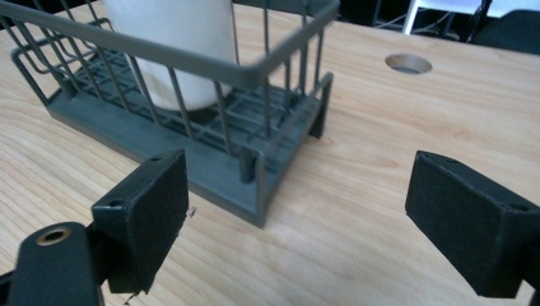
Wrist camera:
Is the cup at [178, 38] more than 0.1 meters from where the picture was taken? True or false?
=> True.
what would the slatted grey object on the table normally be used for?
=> Holding or draining dishes and small items.
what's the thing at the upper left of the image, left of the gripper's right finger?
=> It's a dark grey wire rack or basket with a white container in it.
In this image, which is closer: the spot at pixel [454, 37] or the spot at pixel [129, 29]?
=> The spot at pixel [129, 29].
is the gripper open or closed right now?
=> The gripper is open, with its two fingers well apart.
